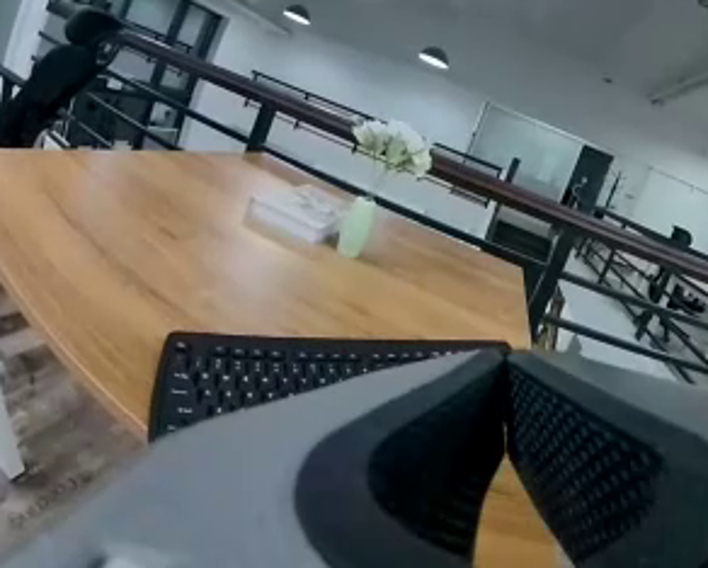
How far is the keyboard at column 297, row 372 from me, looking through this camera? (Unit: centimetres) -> 42.1 centimeters.
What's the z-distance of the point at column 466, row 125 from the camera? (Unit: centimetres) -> 535.5 centimeters.
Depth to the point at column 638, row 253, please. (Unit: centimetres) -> 103.8 centimeters.
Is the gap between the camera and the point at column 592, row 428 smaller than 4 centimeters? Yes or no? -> No.
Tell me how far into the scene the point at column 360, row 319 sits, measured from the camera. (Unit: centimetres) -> 61.2 centimeters.
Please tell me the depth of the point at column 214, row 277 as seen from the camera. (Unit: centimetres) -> 58.1 centimeters.
